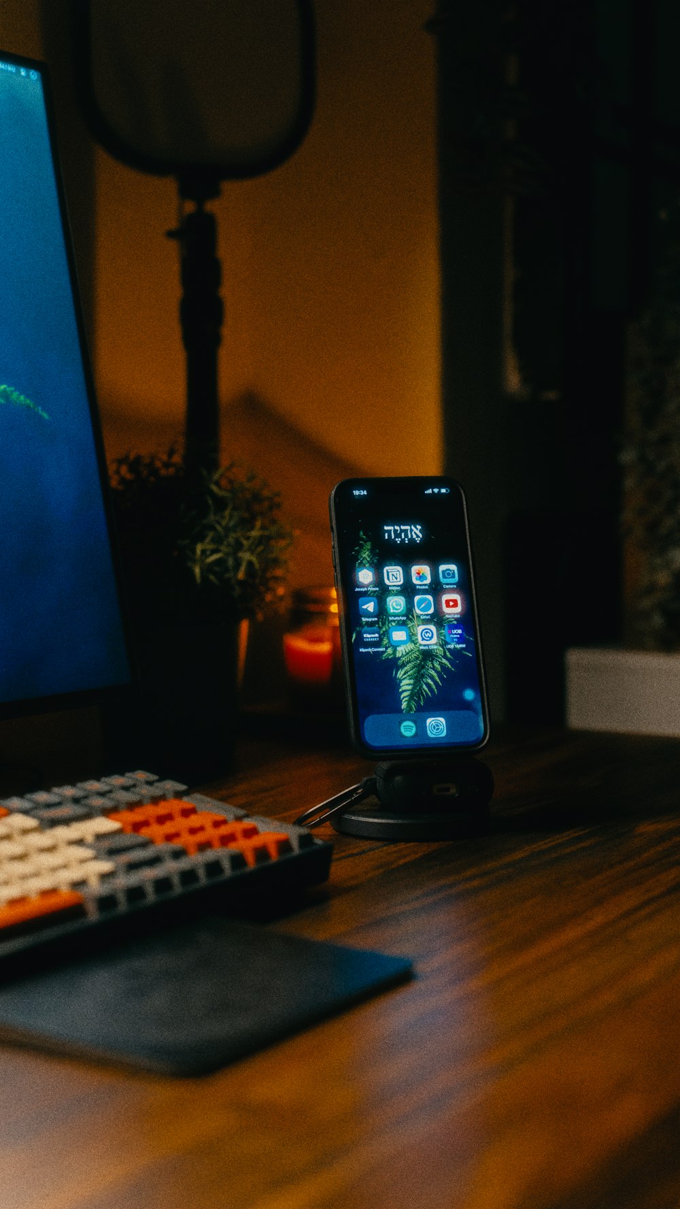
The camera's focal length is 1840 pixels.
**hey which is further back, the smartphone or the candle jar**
The candle jar.

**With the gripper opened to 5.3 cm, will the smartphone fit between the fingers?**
No.

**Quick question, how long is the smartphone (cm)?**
15.2 cm.

